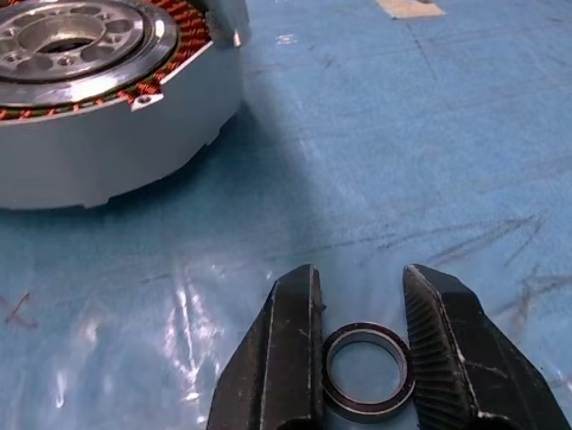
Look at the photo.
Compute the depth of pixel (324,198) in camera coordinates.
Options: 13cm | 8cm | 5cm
13cm
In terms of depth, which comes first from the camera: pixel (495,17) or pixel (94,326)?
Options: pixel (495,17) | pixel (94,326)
pixel (94,326)
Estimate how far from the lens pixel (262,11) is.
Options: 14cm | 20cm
20cm
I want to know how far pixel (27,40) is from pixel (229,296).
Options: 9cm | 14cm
9cm
